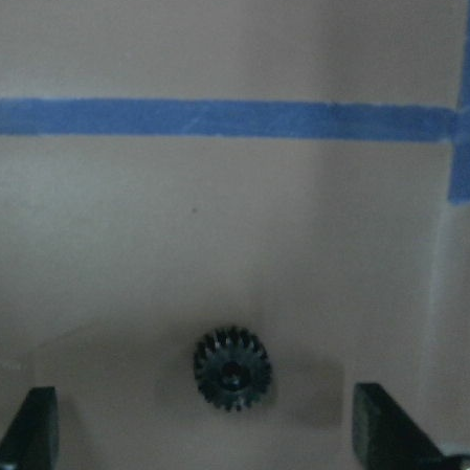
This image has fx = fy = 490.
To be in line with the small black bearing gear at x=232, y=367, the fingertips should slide 0.8 centimetres to the right.
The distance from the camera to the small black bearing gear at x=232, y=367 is 14.0 centimetres.
